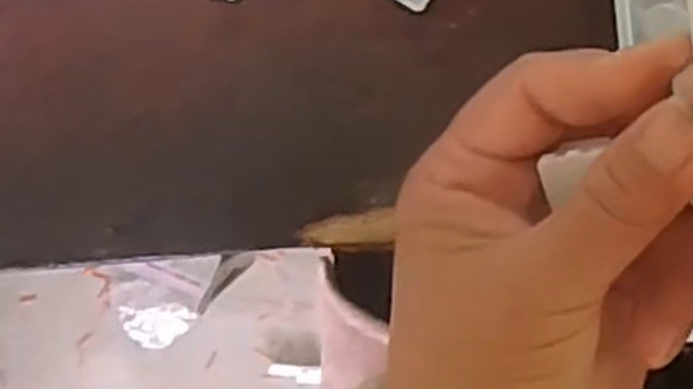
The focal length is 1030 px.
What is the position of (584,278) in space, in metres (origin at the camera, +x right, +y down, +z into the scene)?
(0.053, 0.019, 0.226)

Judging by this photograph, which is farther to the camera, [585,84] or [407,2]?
[407,2]

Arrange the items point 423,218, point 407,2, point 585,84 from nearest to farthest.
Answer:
1. point 585,84
2. point 423,218
3. point 407,2

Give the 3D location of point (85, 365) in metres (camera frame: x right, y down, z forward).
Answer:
(-0.285, 0.187, 1.147)

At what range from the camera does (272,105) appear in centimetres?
33.2

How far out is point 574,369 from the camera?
236 millimetres

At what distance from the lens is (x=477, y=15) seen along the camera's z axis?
0.314 metres

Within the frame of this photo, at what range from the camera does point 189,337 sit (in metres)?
1.110

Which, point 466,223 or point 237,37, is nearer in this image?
point 466,223

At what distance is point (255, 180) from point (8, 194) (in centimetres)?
9.3

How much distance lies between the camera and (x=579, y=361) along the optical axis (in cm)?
23.6

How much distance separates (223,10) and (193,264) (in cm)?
76.7

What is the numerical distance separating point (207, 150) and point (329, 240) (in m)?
0.051

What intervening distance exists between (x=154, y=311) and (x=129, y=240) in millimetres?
782

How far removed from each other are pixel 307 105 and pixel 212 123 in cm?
3.3

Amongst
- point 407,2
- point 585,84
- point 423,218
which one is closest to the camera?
point 585,84

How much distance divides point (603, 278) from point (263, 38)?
0.150m

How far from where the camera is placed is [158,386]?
112.6 centimetres

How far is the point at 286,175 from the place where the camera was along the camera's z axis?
33.1 cm

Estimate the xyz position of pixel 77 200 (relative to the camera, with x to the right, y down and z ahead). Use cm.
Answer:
(-9.1, 0.2, 35.4)

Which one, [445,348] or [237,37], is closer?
[445,348]

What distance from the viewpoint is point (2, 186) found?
364 mm

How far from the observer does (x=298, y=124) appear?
1.084 ft
